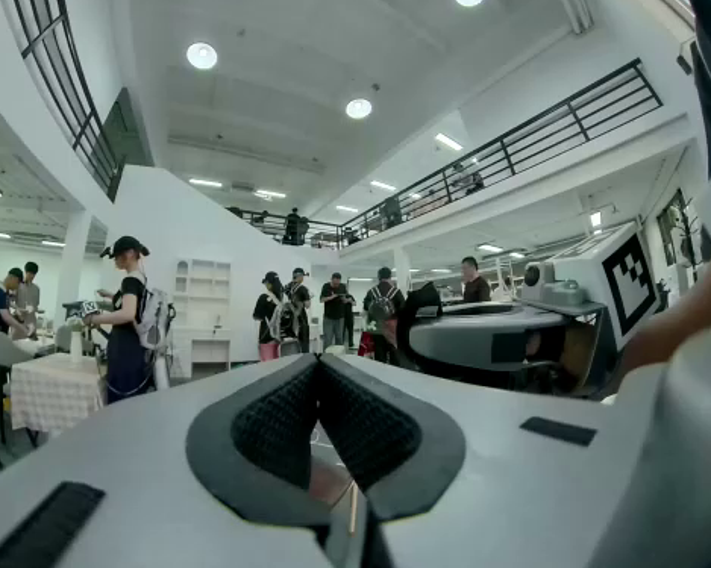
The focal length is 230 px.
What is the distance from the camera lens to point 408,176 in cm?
854.5

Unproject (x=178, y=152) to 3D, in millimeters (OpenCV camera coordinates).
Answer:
(-6072, -4445, 5581)

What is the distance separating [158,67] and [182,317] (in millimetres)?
5630

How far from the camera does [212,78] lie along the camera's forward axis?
3513 mm

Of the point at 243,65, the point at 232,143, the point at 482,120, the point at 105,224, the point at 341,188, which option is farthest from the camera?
the point at 341,188

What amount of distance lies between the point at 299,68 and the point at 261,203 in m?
6.64

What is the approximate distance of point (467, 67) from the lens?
3848mm

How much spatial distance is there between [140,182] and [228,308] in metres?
3.32

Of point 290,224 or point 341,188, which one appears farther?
point 341,188

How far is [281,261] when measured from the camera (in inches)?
204.42

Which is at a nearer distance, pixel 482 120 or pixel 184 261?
pixel 184 261

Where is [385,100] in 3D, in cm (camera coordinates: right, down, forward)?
(100.7, -492.8, 506.6)

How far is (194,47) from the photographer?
2.10 metres

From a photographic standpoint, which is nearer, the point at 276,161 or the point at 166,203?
the point at 166,203

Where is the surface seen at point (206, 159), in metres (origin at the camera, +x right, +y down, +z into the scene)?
(-5.253, -4.365, 6.285)

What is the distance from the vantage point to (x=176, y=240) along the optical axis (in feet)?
11.72

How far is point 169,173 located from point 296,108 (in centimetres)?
386.9

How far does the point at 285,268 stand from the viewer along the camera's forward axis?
5269 mm

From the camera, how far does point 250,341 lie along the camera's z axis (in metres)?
4.34

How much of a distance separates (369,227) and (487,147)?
13.415ft

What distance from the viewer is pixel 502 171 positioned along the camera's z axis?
14.102ft

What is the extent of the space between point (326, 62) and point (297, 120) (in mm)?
1992

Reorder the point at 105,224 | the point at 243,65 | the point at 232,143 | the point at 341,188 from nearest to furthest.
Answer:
the point at 105,224, the point at 243,65, the point at 232,143, the point at 341,188
